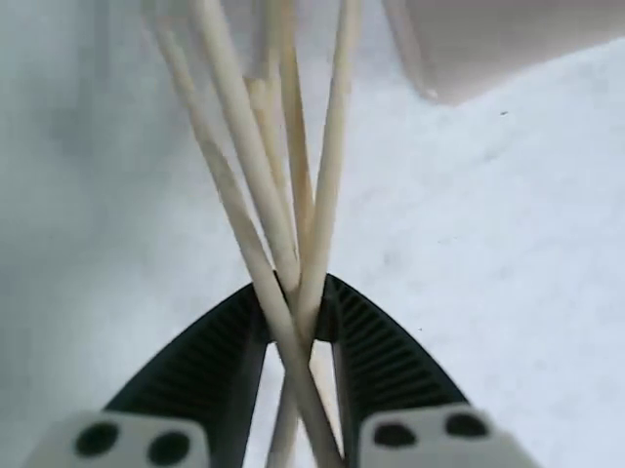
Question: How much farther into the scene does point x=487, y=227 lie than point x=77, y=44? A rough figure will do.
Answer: roughly 4 cm

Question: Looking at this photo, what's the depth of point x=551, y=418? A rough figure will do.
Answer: roughly 21 cm

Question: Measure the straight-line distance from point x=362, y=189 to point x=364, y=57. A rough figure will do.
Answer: roughly 5 cm

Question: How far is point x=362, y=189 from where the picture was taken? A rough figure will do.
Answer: roughly 18 cm

